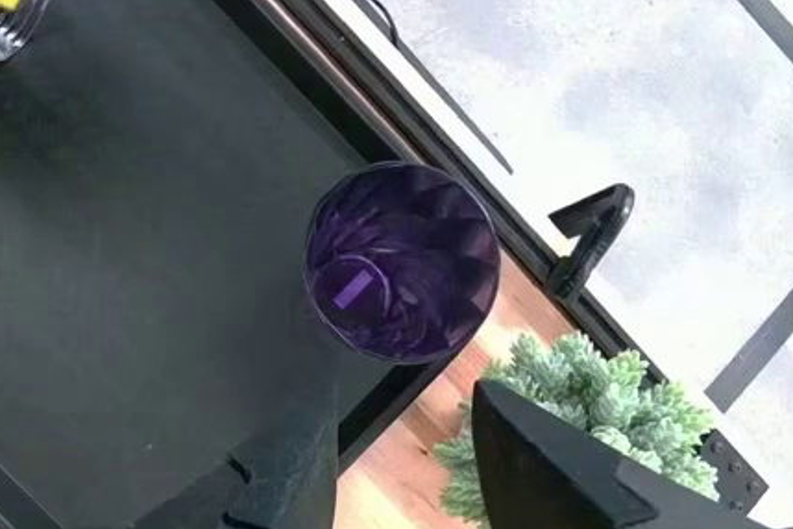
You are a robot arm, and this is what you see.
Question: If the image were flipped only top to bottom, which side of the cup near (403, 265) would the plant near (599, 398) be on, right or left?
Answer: right

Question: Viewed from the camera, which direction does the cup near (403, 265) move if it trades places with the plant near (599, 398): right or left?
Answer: right

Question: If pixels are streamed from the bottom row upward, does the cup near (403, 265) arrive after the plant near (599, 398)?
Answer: yes

